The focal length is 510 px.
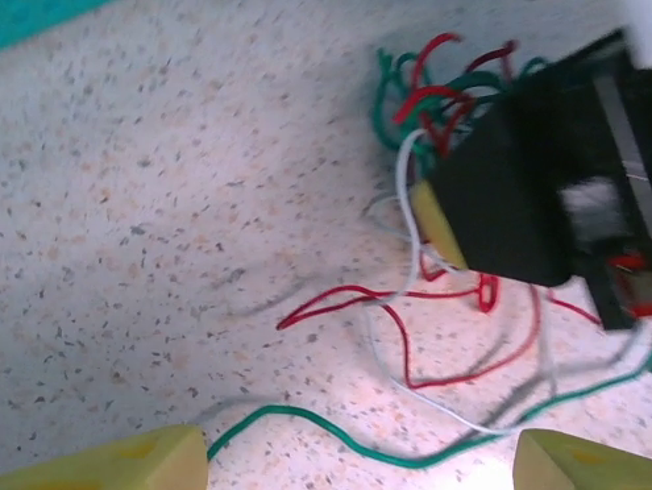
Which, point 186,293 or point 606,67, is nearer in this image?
point 606,67

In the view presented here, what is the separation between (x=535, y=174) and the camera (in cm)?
14.6

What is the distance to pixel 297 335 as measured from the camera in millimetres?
191

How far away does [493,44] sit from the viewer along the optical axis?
257mm

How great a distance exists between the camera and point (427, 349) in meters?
0.201

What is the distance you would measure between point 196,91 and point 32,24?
58mm

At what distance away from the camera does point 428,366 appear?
0.199 metres

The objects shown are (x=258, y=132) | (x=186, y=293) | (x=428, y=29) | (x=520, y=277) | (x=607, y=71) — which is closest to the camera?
(x=607, y=71)

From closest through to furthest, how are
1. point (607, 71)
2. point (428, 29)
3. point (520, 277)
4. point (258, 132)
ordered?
point (607, 71) < point (520, 277) < point (258, 132) < point (428, 29)

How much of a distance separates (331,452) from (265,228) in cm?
8.6

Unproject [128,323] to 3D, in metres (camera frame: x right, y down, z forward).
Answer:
(-0.068, 0.027, 0.178)

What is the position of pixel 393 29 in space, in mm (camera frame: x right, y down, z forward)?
(32, -101, 243)

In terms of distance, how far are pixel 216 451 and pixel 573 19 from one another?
0.280m

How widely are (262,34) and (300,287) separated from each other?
11.2 cm

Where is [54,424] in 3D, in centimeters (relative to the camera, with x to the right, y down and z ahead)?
(-8.6, 5.7, 16.4)

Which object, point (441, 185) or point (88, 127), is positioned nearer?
point (441, 185)

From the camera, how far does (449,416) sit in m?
0.195

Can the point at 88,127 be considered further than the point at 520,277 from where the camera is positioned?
Yes

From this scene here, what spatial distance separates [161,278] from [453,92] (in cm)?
13.6

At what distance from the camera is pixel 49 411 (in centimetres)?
16.4

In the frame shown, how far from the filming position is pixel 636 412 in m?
0.216

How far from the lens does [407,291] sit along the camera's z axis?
206mm

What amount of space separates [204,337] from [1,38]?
0.408ft
